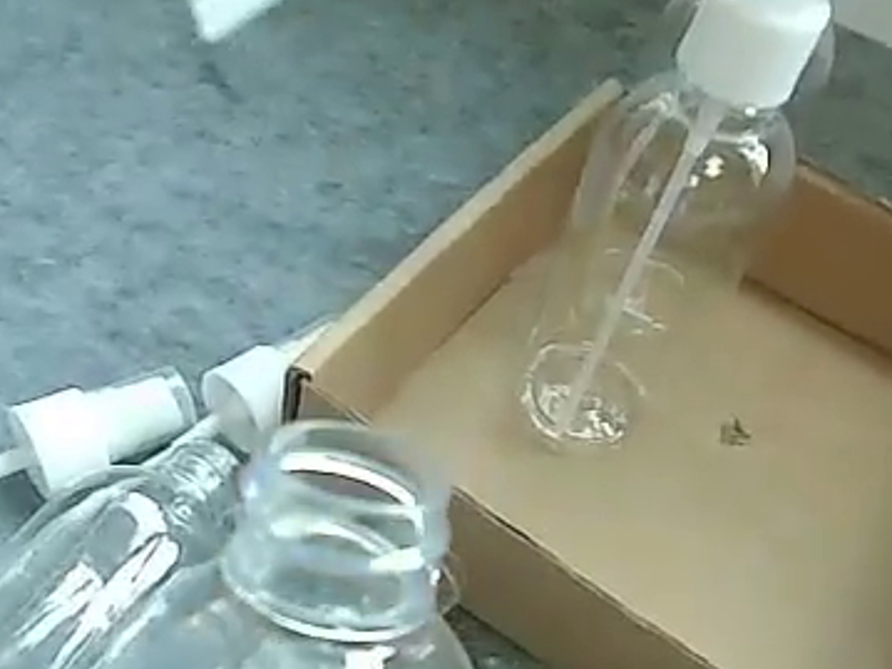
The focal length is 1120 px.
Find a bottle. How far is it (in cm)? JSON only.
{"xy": [684, 180], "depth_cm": 22.7}
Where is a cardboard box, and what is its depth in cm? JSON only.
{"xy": [806, 603], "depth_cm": 27.0}
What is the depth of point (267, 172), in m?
0.347
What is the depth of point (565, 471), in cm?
28.7
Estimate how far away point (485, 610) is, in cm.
25.1
